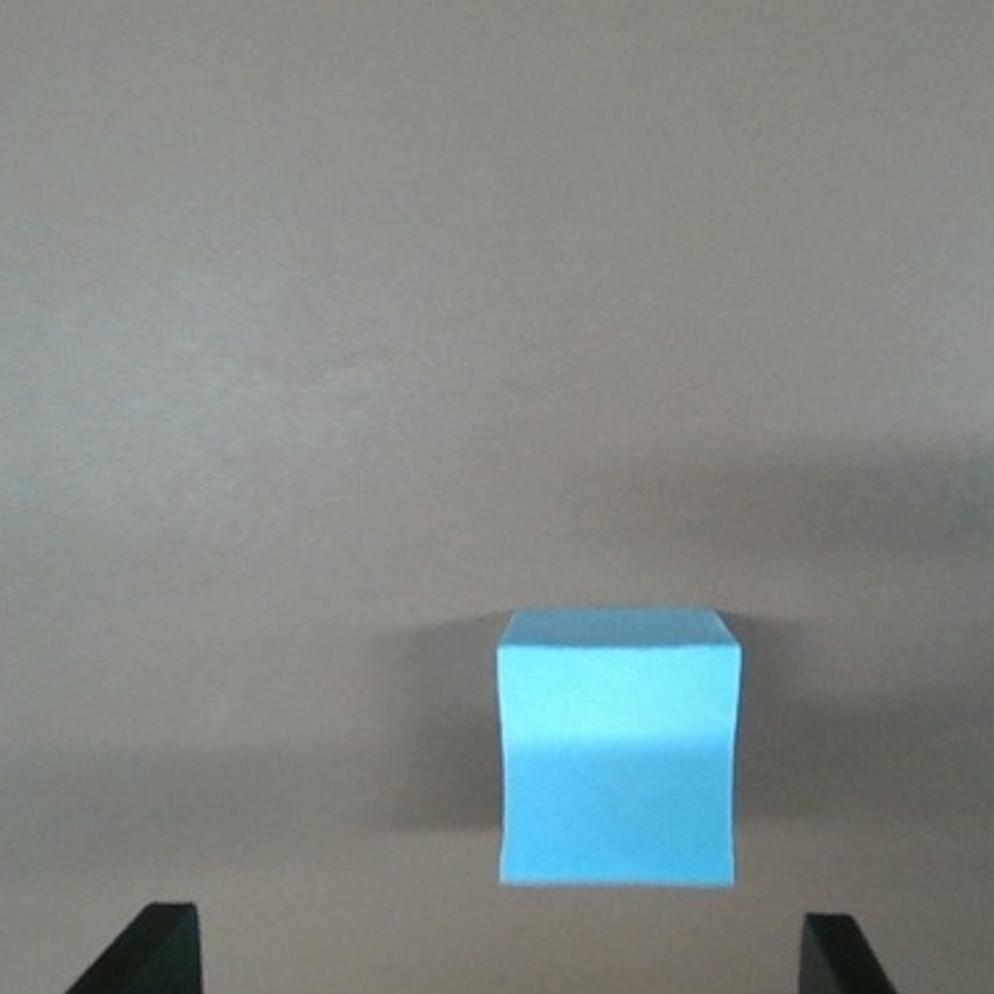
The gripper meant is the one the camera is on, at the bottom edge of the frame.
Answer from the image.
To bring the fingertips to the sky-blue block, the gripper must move 23 mm right, 29 mm up and 84 mm forward.
